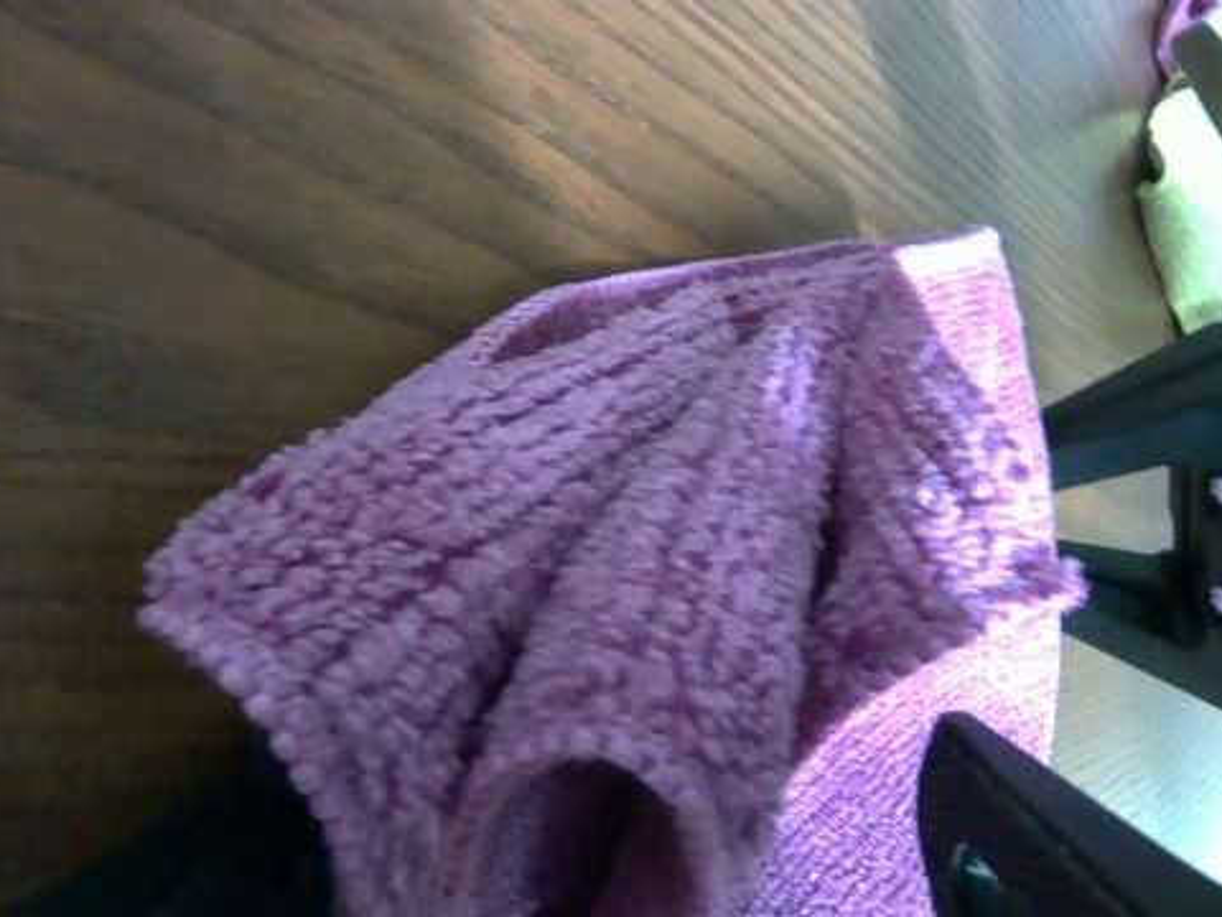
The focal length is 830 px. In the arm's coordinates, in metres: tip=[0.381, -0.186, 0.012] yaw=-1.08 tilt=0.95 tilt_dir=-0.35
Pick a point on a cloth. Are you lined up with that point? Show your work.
Cloth: at (673, 531)
Going straight down, the gripper lands at: (473, 716)
Error right in the picture ≈ -0.011 m (as if seen from straight overhead; perspective puts the point's pixel right of the landing spot)
Error up in the picture ≈ 0.025 m
Picture right, in the arm's axes = (cos(yaw), sin(yaw)) = (cos(-1.08), sin(-1.08)) = (0.471, -0.882)
Picture up, in the arm's axes = (-sin(yaw), cos(yaw)) = (0.882, 0.471)
Move = error right × picture right + error up × picture up = -0.011 × (0.471, -0.882) + 0.025 × (0.882, 0.471) = (0.017, 0.021) m
Target = tip + move = (0.381, -0.186) + (0.017, 0.021) = (0.398, -0.165) m
Distance to move = √(0.017² + 0.021²) = 0.027 m
Lined up (within 0.02 m)? 0.027 ≥ 0.02, so no
